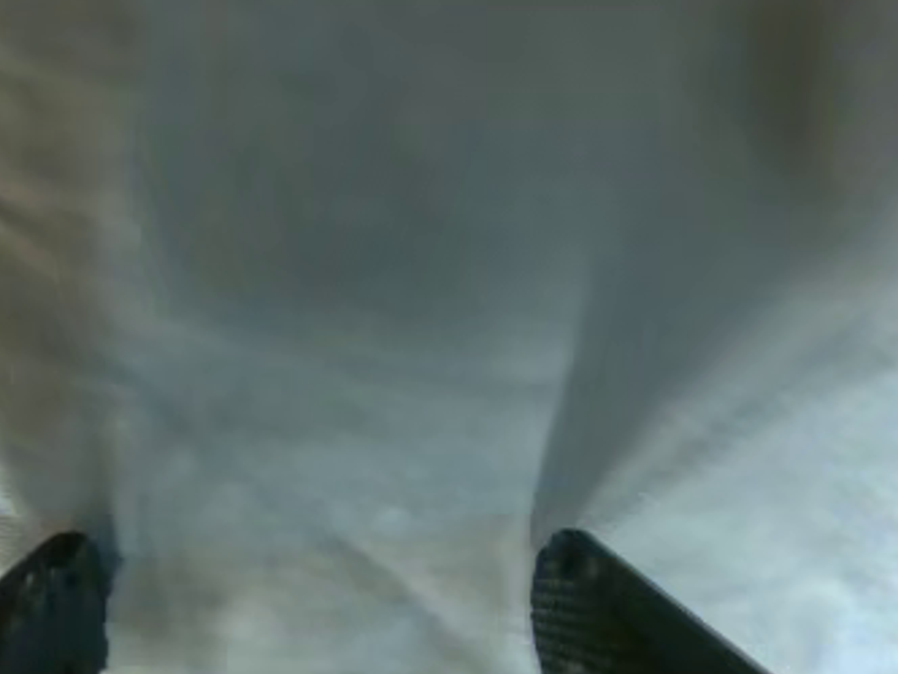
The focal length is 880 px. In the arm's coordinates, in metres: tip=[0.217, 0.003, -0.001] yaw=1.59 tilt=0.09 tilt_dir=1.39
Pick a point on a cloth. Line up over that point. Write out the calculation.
Cloth: at (563, 125)
Where the gripper would land: (305, 492)
Gap right in the image ≈ 0.025 m
Gap up in the image ≈ 0.048 m
Image right, in the arm's axes = (cos(yaw), sin(yaw)) = (cos(1.59), sin(1.59)) = (-0.019, 1.000)
Image up, in the arm's axes = (-sin(yaw), cos(yaw)) = (-1.000, -0.019)
Move = gap right · image right + gap up · image up = 0.025 · (-0.019, 1.000) + 0.048 · (-1.000, -0.019) = (-0.048, 0.024) m
New position = tip + move = (0.217, 0.003) + (-0.048, 0.024) = (0.169, 0.027) m
Length of the move = √((-0.048)² + 0.024²) = 0.054 m
Lined up before the move (within 0.02 m)? 0.054 ≥ 0.02, so no
